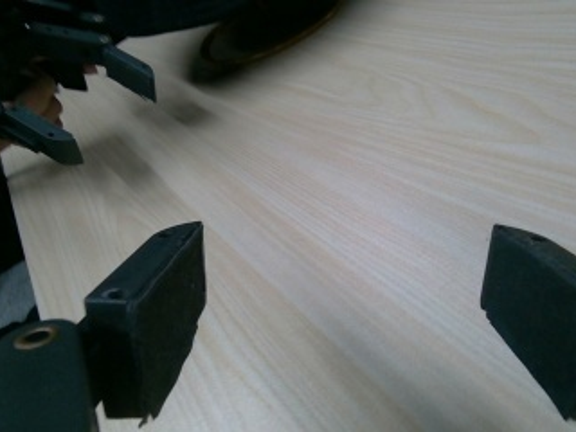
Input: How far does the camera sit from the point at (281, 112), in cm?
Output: 27.9 cm.
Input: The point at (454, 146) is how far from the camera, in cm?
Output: 19.2 cm.
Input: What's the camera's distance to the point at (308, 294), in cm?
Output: 17.0 cm.
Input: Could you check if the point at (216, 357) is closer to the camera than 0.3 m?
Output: Yes.
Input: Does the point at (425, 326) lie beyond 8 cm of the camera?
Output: Yes.
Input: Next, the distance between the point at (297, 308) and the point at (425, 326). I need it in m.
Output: 0.054 m.
